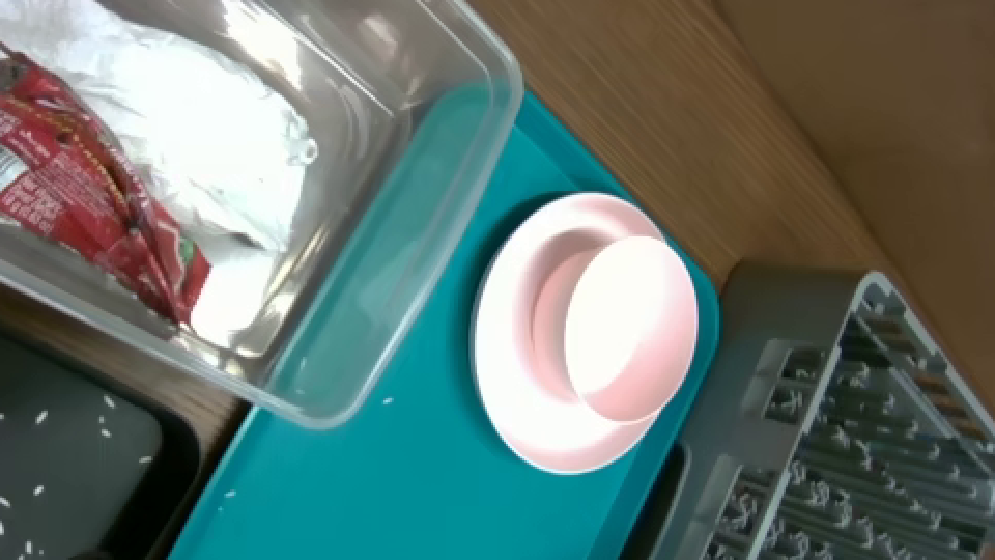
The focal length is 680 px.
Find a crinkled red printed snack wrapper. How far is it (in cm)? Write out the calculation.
Position in the image: (27, 144)
Endpoints: (27, 230), (114, 142)
Apparent size = √((114 - 27)² + (230 - 142)²) = 124 px
True size ≈ 4.9 cm
Depth = focal length · true size / apparent size = 680 · 4.9 / 124 = 26.9 cm
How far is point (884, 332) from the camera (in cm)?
54.9
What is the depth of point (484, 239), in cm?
41.7
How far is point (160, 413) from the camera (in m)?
0.330
